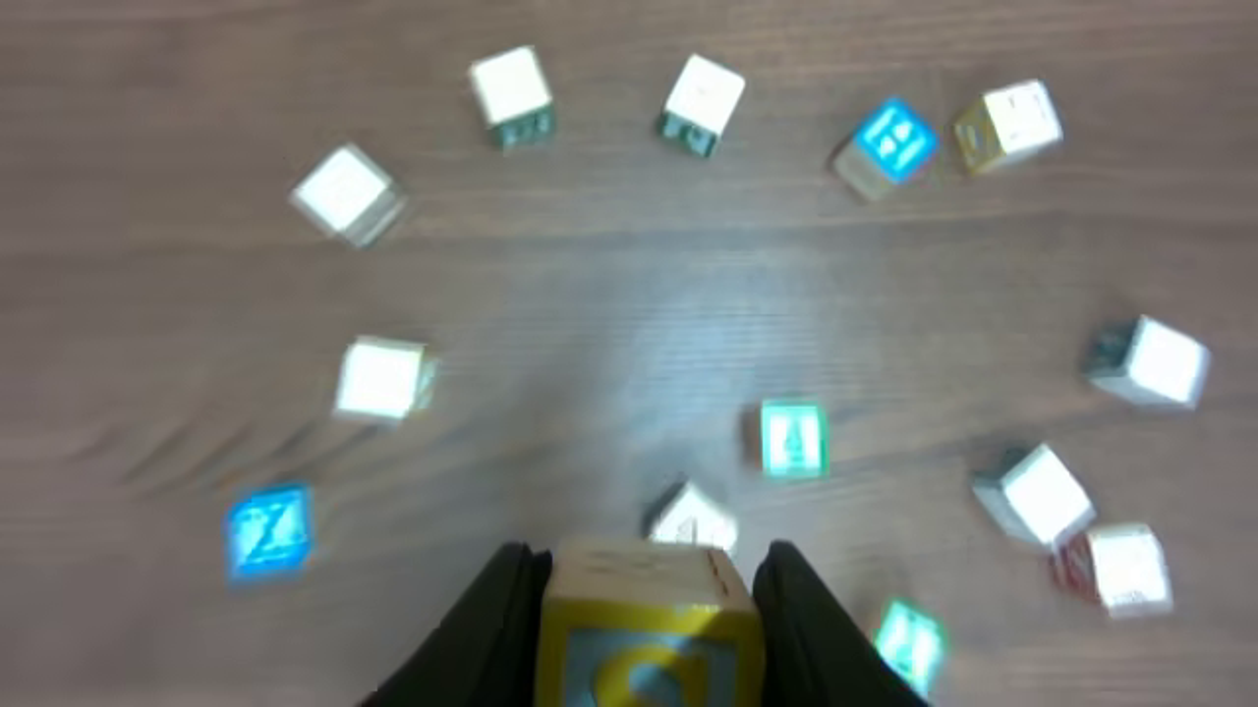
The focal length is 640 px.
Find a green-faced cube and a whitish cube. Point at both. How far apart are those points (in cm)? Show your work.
Green-faced cube: at (508, 81), depth ≈ 29.8 cm
Whitish cube: at (350, 199), depth ≈ 28.9 cm
Gap in the image plane ≈ 9.0 cm
Depth gap = 29.8 − 28.9 = 0.9 cm
Straight-line distance = √(gap in the image plane² + depth gap²) = √(9.0² + 0.9²) = 9.0 cm
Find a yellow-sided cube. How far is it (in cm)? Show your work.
Pixel: (653, 635)
Opposite edges: (541, 623), (759, 623)
Apparent size = 759 − 541 = 218 px
True size ≈ 2.6 cm
Depth = focal length × true size / apparent size = 640 × 2.6 / 218 = 7.6 cm
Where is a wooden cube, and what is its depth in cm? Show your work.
Pixel: (1146, 360)
Opposite edges: (1132, 401), (1165, 327)
Apparent size = √((1165 − 1132)² + (401 − 327)²) = 81 px
True size ≈ 3.8 cm
Depth = focal length × true size / apparent size = 640 × 3.8 / 81 = 30.0 cm
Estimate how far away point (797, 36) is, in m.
0.34
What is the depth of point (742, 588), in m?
0.08
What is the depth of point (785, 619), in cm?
7.1
